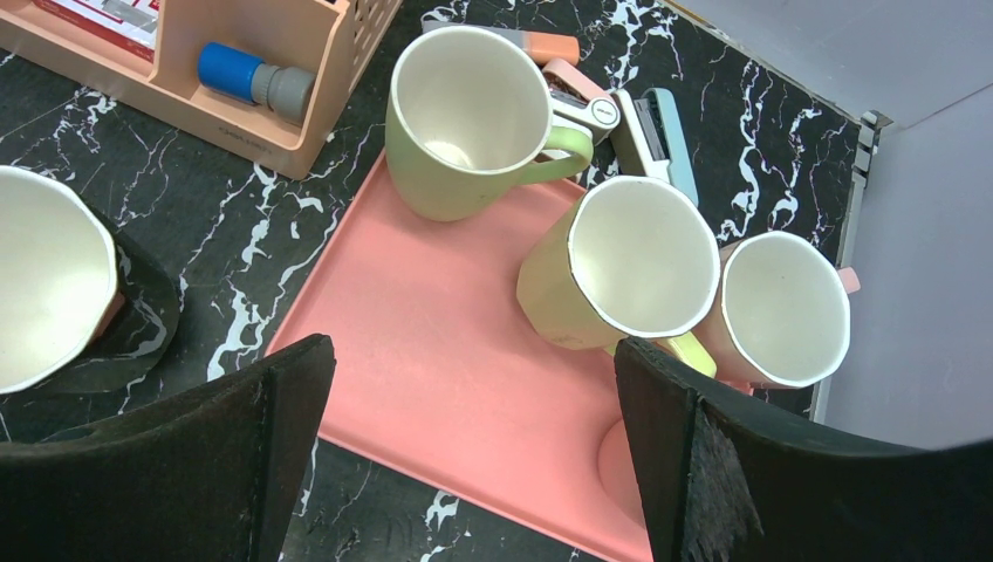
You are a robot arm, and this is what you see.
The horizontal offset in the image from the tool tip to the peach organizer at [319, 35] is 9cm to the left.
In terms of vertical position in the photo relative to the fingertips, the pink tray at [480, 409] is further down.
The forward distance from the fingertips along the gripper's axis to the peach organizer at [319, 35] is 20cm.
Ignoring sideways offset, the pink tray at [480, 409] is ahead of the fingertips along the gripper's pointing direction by 6cm.
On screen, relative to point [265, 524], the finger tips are higher.
